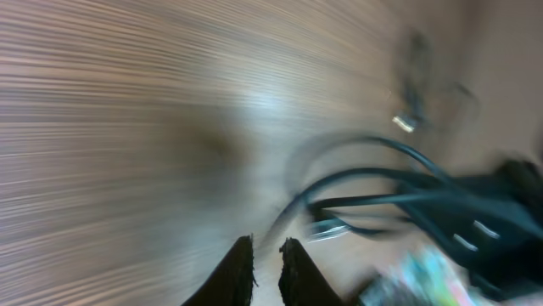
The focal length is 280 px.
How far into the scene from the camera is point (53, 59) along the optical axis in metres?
0.14

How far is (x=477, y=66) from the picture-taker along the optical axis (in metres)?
0.75

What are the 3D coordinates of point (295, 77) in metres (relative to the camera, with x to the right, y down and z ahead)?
(0.023, -0.074, 0.267)

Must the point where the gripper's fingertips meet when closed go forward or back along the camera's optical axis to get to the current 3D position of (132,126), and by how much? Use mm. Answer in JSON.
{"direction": "forward", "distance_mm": 80}

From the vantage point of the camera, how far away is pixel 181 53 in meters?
0.18

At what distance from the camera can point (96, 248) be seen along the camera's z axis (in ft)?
0.58

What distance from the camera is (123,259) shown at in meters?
0.19

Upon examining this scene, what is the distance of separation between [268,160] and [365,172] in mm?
216

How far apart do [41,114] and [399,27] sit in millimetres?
419

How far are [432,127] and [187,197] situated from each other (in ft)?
1.92

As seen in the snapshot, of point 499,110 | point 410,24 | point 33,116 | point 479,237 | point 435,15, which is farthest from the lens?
point 499,110

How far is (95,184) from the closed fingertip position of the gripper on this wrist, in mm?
131

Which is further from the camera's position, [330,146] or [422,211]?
[330,146]

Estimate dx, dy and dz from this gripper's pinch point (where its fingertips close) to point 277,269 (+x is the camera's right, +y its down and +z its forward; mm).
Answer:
(8, 105, 233)

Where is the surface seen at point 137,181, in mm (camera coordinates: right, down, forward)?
(-91, 19, 186)

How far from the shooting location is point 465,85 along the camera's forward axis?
70.9 centimetres

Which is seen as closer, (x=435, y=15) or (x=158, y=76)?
(x=158, y=76)

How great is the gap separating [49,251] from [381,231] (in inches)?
20.83

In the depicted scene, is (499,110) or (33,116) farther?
(499,110)

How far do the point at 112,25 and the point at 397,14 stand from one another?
0.36m

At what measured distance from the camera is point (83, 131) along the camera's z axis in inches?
6.18

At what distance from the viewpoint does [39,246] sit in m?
0.16

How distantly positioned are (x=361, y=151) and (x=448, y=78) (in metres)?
0.37

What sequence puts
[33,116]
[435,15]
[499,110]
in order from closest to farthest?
1. [33,116]
2. [435,15]
3. [499,110]

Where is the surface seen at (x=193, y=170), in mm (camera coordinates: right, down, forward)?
(-61, 13, 214)

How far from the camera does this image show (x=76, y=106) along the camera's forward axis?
152 millimetres

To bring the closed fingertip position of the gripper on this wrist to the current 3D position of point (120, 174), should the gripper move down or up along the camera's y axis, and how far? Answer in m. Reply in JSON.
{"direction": "up", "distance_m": 0.020}
